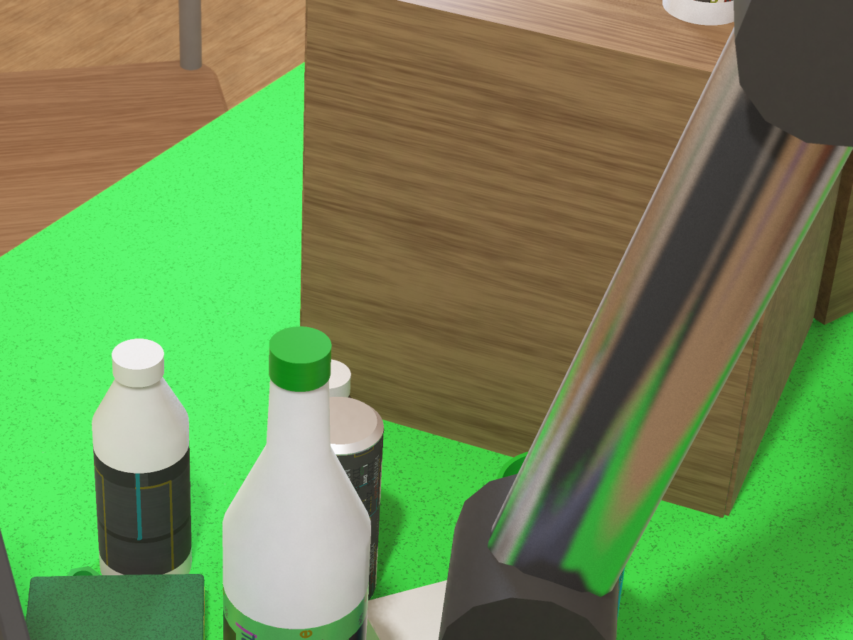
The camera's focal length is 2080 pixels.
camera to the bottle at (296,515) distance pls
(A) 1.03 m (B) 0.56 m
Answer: A
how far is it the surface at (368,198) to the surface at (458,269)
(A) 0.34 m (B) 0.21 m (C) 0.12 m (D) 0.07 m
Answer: D
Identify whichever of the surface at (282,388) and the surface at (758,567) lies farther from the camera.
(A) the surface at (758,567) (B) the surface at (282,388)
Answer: A
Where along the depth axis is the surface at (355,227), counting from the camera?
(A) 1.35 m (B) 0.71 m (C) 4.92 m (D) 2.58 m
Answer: A
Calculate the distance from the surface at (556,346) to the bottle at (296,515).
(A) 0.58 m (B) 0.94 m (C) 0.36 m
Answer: C
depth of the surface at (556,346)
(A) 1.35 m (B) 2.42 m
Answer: A
